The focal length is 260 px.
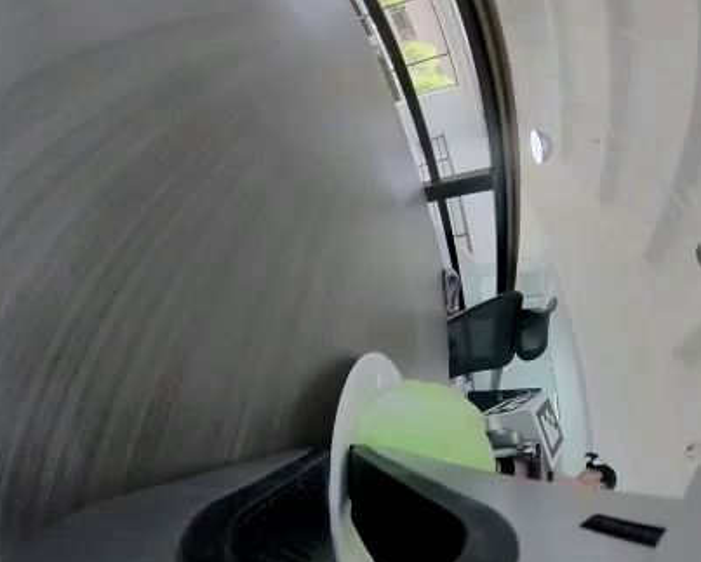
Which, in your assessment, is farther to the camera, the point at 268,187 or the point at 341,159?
the point at 341,159

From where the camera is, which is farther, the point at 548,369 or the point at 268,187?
the point at 548,369

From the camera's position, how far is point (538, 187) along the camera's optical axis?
3.94 meters

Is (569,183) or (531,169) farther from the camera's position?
(531,169)

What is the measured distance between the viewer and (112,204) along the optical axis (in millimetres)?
52

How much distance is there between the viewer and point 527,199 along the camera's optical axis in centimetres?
399.7

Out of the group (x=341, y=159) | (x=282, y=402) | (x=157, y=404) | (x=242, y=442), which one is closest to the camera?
(x=157, y=404)

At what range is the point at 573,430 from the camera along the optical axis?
2.51m

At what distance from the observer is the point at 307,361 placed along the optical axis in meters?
0.12

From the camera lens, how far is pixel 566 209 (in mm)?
3474

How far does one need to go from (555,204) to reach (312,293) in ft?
16.33

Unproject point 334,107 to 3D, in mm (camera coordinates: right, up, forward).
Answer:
(-12, 146, 203)

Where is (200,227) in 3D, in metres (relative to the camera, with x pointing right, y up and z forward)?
(-0.047, 0.018, 0.078)

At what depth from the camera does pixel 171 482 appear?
5.6 cm

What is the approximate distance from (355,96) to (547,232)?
14.837 ft

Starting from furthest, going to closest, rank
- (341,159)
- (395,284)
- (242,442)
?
(395,284) → (341,159) → (242,442)

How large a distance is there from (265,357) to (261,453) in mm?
36

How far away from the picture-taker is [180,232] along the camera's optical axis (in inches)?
2.76

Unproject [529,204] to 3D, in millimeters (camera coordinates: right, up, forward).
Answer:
(2987, 1360, 3943)

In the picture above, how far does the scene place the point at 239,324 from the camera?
0.09 meters

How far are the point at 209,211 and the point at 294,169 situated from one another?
6.7 cm

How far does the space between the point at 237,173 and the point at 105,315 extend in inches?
2.81

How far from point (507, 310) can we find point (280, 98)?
0.92 metres
